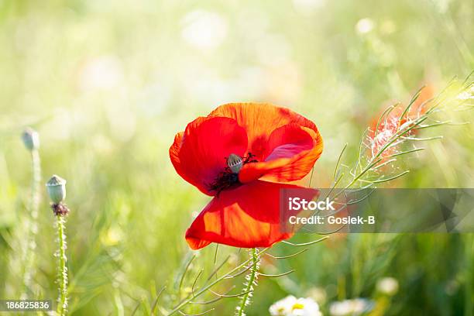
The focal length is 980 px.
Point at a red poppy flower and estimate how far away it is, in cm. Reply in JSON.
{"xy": [244, 170], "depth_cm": 44.0}
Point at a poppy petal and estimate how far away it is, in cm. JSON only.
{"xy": [242, 218], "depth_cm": 44.9}
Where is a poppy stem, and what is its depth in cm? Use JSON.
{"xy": [32, 224], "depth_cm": 52.1}
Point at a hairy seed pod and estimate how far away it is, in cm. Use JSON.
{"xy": [56, 189], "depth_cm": 46.8}
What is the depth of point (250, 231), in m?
0.439
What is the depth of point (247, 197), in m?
0.463
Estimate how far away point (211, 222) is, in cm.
44.9
